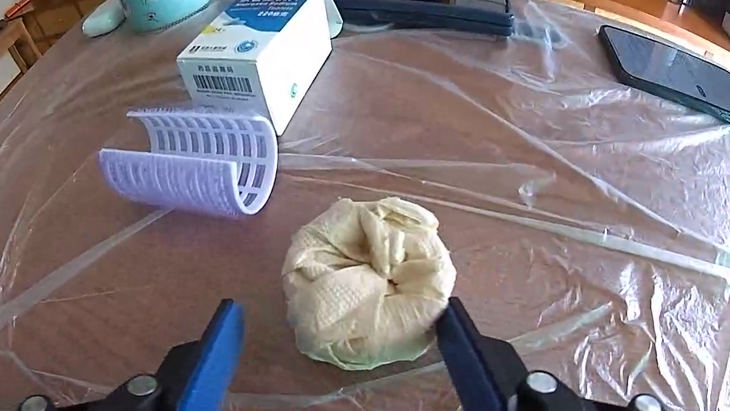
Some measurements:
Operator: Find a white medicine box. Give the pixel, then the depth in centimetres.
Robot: column 260, row 60, 14.9 centimeters
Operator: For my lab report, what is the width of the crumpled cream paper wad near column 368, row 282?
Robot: ~5.1 centimeters
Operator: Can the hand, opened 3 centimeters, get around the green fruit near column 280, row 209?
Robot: I'd need a view that shows the green fruit, and this one doesn't.
